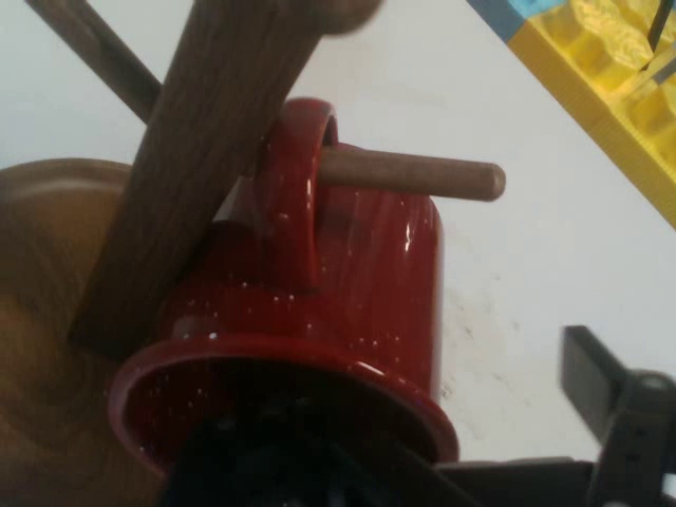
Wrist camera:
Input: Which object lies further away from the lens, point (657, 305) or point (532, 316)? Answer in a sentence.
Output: My answer is point (657, 305).
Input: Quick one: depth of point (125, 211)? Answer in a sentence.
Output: The depth is 171 millimetres.
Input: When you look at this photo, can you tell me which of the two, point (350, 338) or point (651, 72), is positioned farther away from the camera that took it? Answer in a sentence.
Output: Point (651, 72) is farther.
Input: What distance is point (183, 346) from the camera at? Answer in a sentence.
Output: I'd estimate 157 millimetres.
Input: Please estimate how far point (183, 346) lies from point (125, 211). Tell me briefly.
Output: Best guess: 41 millimetres.
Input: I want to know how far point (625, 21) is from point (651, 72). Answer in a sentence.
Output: I get 104 millimetres.
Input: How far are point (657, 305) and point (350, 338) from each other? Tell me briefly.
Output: Around 339 millimetres, point to point.
